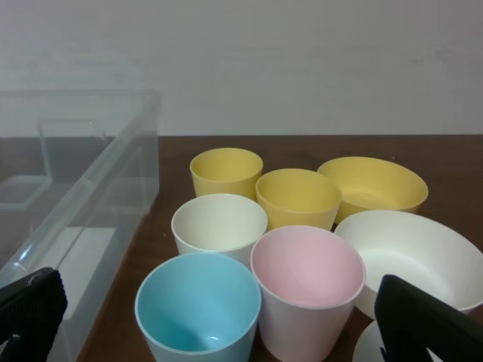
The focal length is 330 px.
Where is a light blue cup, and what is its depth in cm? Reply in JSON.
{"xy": [199, 292], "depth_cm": 24.4}
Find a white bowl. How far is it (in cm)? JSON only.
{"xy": [410, 247], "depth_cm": 32.2}
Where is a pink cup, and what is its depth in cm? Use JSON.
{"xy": [309, 270], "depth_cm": 26.0}
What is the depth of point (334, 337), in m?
0.22
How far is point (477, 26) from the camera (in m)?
0.50
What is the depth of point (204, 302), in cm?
24.8
